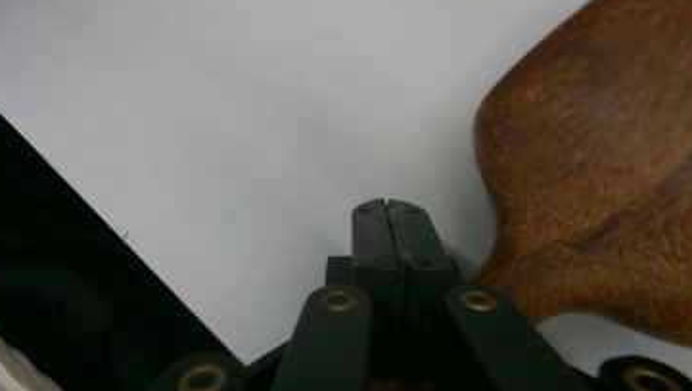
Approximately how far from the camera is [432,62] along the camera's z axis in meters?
0.15

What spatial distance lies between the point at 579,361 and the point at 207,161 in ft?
0.38

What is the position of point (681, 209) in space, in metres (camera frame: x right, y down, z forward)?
(0.061, 0.003, 0.074)

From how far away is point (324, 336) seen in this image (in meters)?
0.06

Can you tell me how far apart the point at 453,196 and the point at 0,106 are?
156 mm

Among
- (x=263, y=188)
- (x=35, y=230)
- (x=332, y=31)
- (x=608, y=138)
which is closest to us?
(x=608, y=138)

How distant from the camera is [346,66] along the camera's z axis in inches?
5.92

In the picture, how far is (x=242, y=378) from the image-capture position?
5.5 centimetres

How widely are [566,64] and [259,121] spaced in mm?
93

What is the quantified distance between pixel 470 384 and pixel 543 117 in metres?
0.06

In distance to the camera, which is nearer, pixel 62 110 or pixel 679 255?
pixel 679 255

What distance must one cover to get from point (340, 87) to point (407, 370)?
10.0cm

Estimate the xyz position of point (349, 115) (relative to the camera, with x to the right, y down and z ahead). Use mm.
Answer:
(1, -27, 142)

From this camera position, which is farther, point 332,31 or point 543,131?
point 332,31

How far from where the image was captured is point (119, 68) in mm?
151

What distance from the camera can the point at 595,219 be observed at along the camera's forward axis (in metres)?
0.08

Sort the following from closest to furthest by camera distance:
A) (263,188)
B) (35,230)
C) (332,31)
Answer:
(263,188) → (332,31) → (35,230)

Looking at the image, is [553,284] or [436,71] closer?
[553,284]

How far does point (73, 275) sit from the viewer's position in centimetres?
18.7

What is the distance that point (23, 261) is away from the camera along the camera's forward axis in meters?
0.20

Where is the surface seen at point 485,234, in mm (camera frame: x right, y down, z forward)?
(42, 12, 124)

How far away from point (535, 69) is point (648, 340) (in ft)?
0.22

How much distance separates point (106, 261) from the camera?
19.4 cm
